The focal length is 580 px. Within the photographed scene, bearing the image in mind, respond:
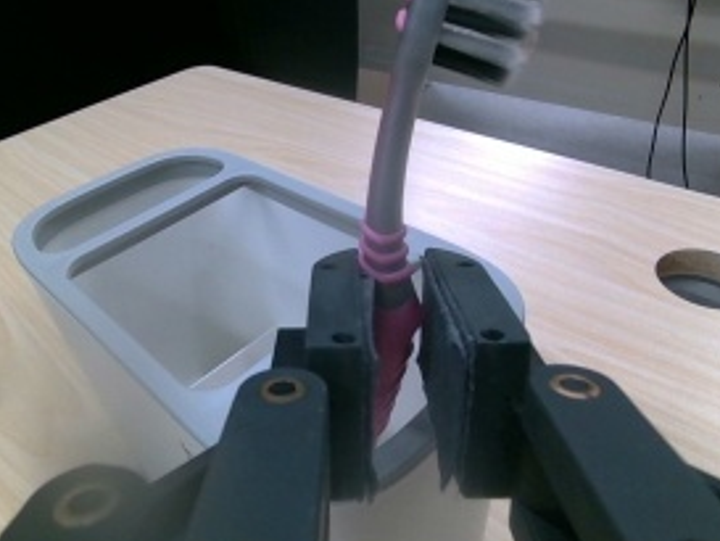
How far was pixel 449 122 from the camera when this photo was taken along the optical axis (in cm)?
179.3

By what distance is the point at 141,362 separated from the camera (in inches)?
4.92

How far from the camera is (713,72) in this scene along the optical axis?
124.8cm

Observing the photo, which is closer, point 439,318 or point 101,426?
point 439,318

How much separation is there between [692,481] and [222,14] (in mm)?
1324

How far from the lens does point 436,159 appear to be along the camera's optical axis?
1.406 ft

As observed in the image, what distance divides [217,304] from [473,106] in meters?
1.625

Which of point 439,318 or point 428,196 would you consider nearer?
point 439,318

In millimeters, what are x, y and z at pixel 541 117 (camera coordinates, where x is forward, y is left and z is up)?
(1609, -507, 428)

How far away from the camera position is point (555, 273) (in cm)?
31.5

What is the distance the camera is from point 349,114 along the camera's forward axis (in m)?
0.506

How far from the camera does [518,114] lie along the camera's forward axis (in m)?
1.653

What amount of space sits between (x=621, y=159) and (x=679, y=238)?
1321mm

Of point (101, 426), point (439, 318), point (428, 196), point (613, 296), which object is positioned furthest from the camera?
point (428, 196)

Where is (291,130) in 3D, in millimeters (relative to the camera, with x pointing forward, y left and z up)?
(489, 59, 120)

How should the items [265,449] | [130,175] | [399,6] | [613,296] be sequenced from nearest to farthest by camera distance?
[265,449], [130,175], [613,296], [399,6]

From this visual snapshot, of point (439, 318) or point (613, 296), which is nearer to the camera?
point (439, 318)

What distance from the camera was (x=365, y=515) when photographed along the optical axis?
85 millimetres

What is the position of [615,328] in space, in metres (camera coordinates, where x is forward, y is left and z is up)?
(0.280, -0.123, -0.028)

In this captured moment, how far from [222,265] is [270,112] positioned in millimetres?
340

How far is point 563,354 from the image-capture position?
26.9 centimetres

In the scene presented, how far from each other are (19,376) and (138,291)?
0.463ft

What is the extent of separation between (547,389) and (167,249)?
147mm
